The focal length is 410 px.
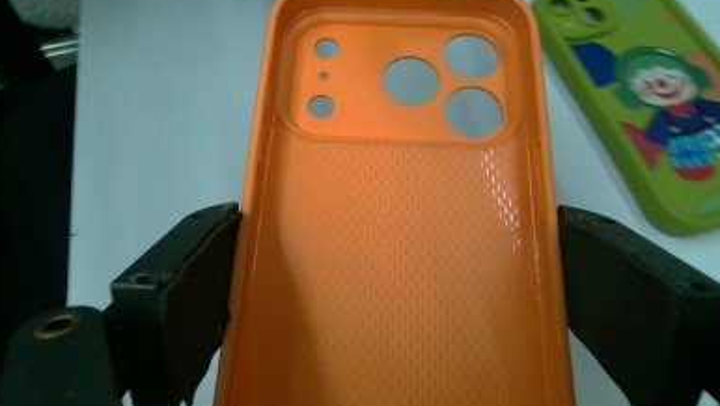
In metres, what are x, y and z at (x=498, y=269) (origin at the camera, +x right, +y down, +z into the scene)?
(0.030, 0.014, 0.088)

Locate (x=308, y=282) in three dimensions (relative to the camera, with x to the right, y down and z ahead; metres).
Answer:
(-0.011, 0.017, 0.087)

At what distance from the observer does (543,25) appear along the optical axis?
0.720ft

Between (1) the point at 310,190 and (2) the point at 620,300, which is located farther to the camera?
(1) the point at 310,190

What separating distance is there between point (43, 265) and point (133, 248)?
0.355 ft

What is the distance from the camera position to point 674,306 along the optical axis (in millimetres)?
58

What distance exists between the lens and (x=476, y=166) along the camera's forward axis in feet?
0.31

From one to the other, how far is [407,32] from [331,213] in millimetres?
53

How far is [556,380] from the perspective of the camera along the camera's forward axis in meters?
0.08

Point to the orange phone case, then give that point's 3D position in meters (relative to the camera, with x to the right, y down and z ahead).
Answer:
(398, 243), at (0.008, 0.009, 0.090)

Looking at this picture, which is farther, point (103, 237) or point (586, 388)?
point (103, 237)

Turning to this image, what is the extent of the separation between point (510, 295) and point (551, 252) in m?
0.01

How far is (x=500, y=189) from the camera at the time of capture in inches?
3.70

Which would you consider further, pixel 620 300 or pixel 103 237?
pixel 103 237

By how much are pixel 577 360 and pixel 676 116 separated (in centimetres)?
12.7

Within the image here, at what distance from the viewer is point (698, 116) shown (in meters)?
0.19

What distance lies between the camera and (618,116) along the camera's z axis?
0.20 metres

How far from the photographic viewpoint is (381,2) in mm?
105
